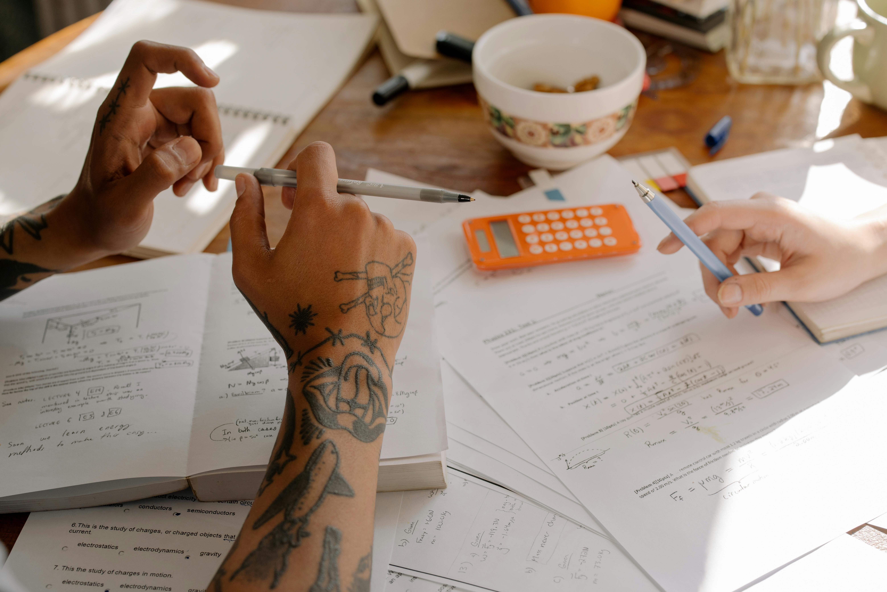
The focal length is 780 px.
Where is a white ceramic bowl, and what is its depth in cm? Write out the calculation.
Pixel: (562, 67)
Opposite edges: (475, 85), (642, 83)
Size in pixels = √((642 − 475)² + (85 − 83)²) = 167 px
Physical size ≈ 13.4 cm
Depth = focal length × physical size ÷ size in pixels = 780 × 13.4 ÷ 167 = 62.6 cm
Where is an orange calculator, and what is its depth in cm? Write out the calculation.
Pixel: (551, 237)
Opposite edges: (469, 242), (634, 230)
Size in pixels = √((634 − 469)² + (242 − 230)²) = 165 px
Physical size ≈ 12.4 cm
Depth = focal length × physical size ÷ size in pixels = 780 × 12.4 ÷ 165 = 58.6 cm
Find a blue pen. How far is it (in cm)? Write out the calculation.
Pixel: (688, 238)
Opposite edges: (633, 181), (759, 312)
Size in pixels = √((759 − 633)² + (312 − 181)²) = 182 px
Physical size ≈ 11.6 cm
Depth = focal length × physical size ÷ size in pixels = 780 × 11.6 ÷ 182 = 49.7 cm
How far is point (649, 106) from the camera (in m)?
0.705
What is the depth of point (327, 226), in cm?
44.4
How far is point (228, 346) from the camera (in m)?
0.512
